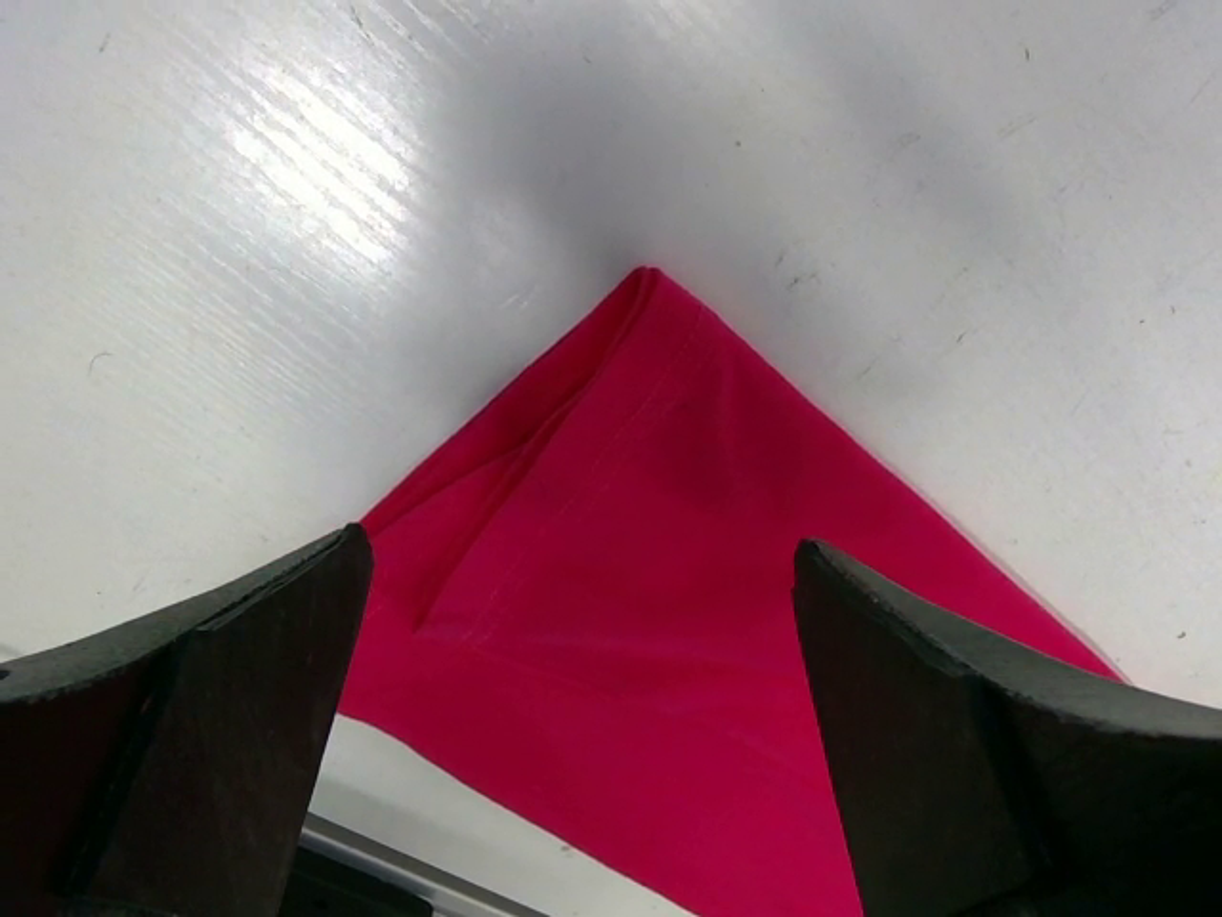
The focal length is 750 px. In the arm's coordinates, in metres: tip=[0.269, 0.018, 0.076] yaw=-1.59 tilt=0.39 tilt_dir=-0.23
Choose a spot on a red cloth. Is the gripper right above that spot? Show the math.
Red cloth: at (579, 640)
Spot straight below the gripper: (569, 418)
Offset right in the image: about 0.002 m
Offset up in the image: about -0.084 m
Image right, in the arm's axes = (cos(yaw), sin(yaw)) = (cos(-1.59), sin(-1.59)) = (-0.019, -1.000)
Image up, in the arm's axes = (-sin(yaw), cos(yaw)) = (1.000, -0.019)
Move = offset right * image right + offset up * image up = 0.002 * (-0.019, -1.000) + (-0.084) * (1.000, -0.019) = (-0.084, 0.000) m
Target = tip + move = (0.269, 0.018) + (-0.084, 0.000) = (0.185, 0.018) m
Distance to move = sqrt((-0.084)^2 + 0.000^2) = 0.084 m
Lined up (within 0.02 m)? 0.084 >= 0.02, so no
